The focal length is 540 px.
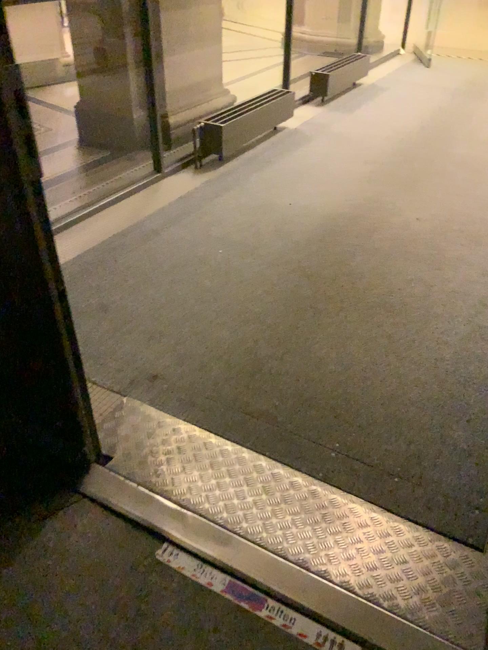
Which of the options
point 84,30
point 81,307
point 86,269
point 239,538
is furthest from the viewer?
point 84,30

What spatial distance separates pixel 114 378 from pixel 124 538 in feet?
2.37

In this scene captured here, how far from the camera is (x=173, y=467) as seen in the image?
164cm

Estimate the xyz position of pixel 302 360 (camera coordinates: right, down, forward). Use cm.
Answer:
(23, 17, 211)

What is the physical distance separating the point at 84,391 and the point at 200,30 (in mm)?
3737

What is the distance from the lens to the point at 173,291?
2516 mm

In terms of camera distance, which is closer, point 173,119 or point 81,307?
point 81,307

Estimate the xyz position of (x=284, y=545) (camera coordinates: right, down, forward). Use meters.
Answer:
(0.11, 0.60, 1.41)

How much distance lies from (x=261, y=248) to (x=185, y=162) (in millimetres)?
1395

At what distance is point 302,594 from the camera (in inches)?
50.7

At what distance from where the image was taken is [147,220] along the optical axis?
3137 millimetres

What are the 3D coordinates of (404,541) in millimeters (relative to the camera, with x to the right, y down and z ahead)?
(433, 599, 1450)

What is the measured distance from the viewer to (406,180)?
3.68m

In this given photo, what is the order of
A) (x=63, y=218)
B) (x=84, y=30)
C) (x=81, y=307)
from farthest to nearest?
(x=84, y=30)
(x=63, y=218)
(x=81, y=307)

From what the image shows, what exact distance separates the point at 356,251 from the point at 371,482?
4.91 feet

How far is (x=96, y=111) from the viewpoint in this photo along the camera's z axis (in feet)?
13.9

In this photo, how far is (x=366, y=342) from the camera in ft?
7.25

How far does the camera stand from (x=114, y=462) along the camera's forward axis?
5.39ft

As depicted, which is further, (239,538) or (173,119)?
(173,119)

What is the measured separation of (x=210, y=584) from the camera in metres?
1.31

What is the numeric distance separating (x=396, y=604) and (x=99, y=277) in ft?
6.33

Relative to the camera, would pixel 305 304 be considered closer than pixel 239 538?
No

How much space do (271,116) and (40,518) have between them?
3.77 metres
